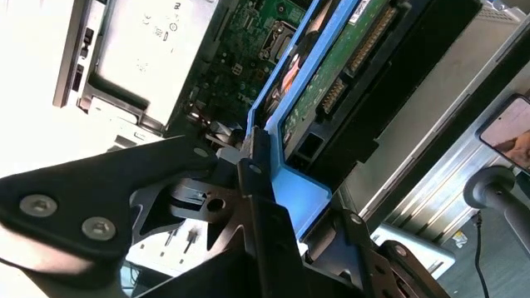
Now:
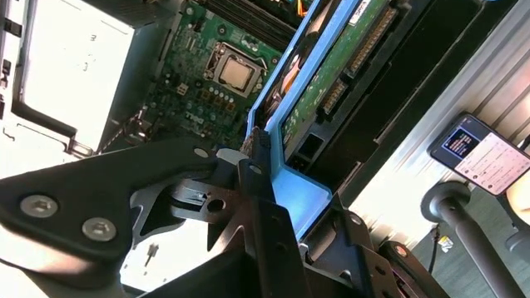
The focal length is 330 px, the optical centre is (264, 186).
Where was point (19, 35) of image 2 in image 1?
[105, 2]
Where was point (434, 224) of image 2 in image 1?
[476, 210]
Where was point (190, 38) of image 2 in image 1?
[248, 17]
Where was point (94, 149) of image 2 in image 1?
[164, 123]
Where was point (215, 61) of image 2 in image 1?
[272, 40]
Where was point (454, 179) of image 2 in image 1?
[499, 163]
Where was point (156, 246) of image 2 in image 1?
[195, 233]
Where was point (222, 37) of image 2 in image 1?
[281, 15]
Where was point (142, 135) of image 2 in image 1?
[196, 115]
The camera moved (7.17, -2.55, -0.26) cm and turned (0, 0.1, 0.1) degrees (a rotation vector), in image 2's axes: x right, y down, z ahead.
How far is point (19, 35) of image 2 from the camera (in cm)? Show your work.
In image 1: (105, 2)
Lens distortion: small
Without the rotation = (105, 2) rotated by (0, -0.1, -0.1) degrees = (104, 2)
Disparity in x = 104 - 19 = 85 px
Pixels from centre = 104 - 264 = -160 px
Depth = (focal length × move right - pixels from centre × move ahead) / disparity = (330 × 7.17 - (-160) × (-0.26)) / 85 = (2366.1 - 41.6) / 85 = 2324.5 / 85 = 27.3 cm
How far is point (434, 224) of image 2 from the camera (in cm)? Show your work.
In image 1: (476, 210)
Lens distortion: small
Without the rotation = (476, 210) rotated by (0, -0.1, -0.1) degrees = (475, 210)
Disparity in x = 475 - 434 = 41 px
Pixels from centre = 475 - 264 = 211 px
Depth = (focal length × move right - pixels from centre × move ahead) / disparity = (330 × 7.17 - 211 × (-0.26)) / 41 = (2366.1 - (-54.86)) / 41 = 2420.96 / 41 = 59.0 cm
